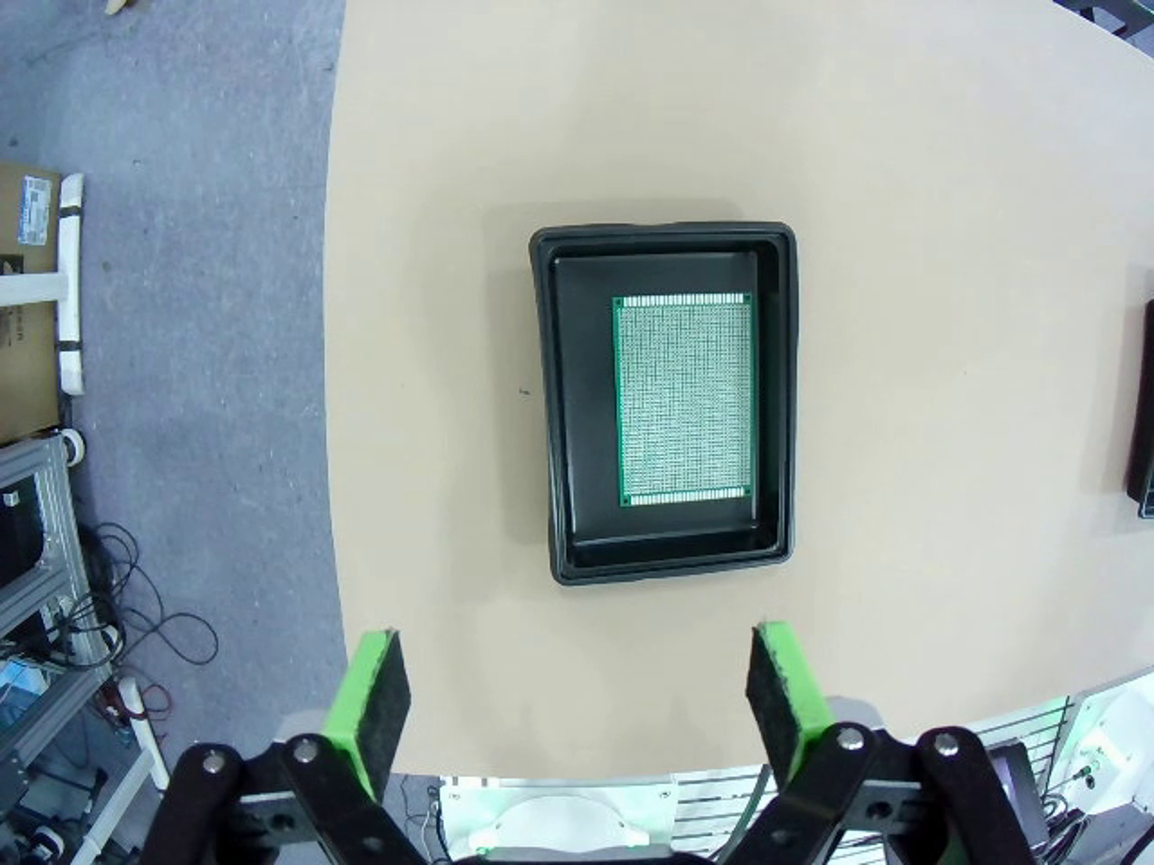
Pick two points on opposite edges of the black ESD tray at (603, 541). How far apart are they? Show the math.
Physical size ≈ 13.1 cm
Opposite edges: (547, 407), (794, 391)
Apparent size = √((794 − 547)² + (407 − 391)²) = 248 px
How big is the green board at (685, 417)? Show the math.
Physical size ≈ 11.9 cm
Opposite edges: (682, 294), (688, 501)
Apparent size = √((688 − 682)² + (501 − 294)²) = 207 px
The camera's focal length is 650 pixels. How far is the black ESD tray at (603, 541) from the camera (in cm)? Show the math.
Depth = focal length × physical size / apparent size = 650 × 13.1 / 248 = 34.3 cm
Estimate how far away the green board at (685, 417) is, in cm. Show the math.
Depth = focal length × physical size / apparent size = 650 × 11.9 / 207 = 37.4 cm
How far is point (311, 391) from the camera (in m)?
1.183
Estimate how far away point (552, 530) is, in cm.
33.9
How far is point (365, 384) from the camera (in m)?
0.346
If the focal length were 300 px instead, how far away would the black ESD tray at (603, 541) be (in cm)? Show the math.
Depth = focal length × physical size / apparent size = 300 × 13.1 / 248 = 15.8 cm
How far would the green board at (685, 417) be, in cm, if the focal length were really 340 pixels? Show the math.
Depth = focal length × physical size / apparent size = 340 × 11.9 / 207 = 19.5 cm
